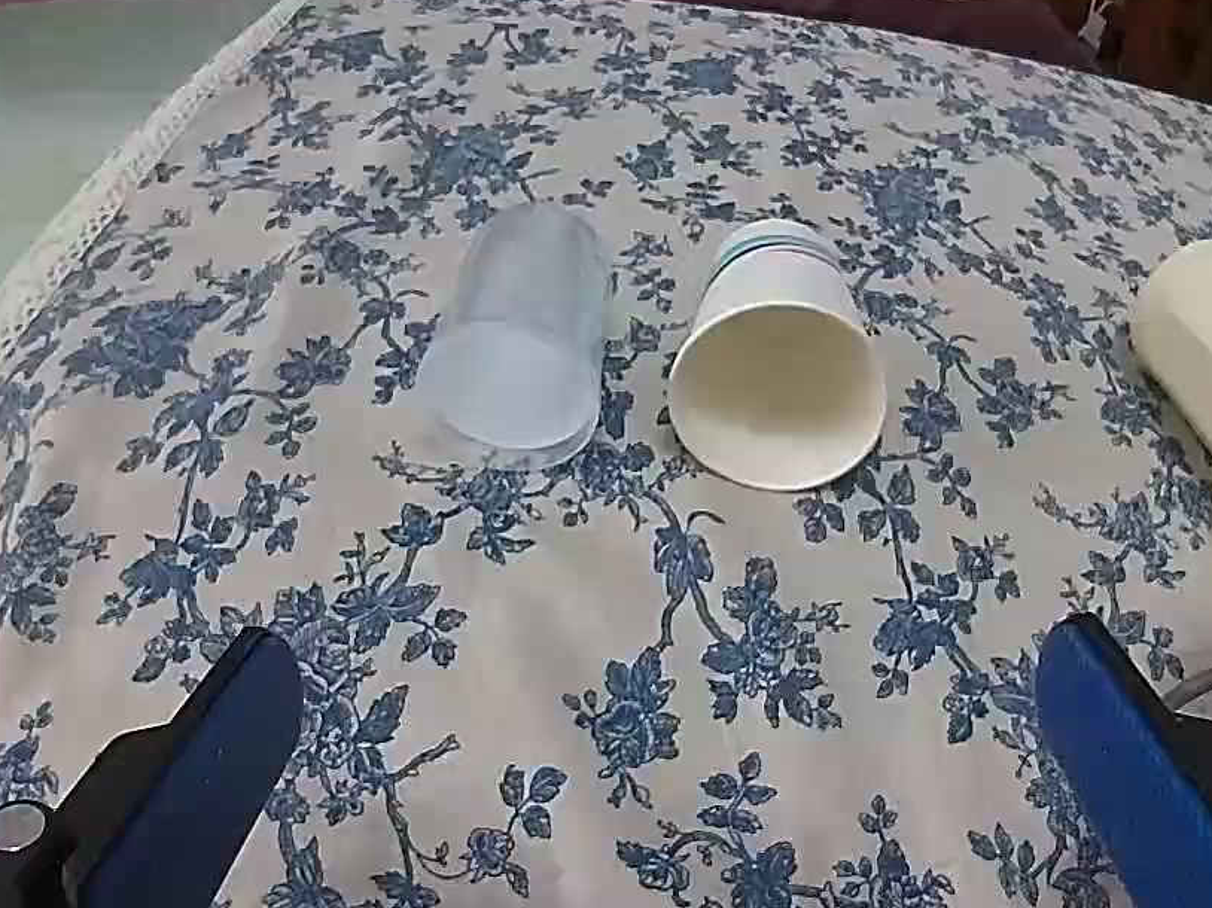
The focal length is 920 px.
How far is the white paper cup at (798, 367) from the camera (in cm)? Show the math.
Actual size: about 6.8 cm
Opposite edges: (691, 320), (886, 406)
Size in the image = sqrt((886 - 691)^2 + (406 - 320)^2) = 213 px
Depth = focal length * actual size / size in the image = 920 * 6.8 / 213 = 29.4 cm
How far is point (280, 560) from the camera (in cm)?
25.5
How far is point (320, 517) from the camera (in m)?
0.270
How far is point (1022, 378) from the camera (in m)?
0.367
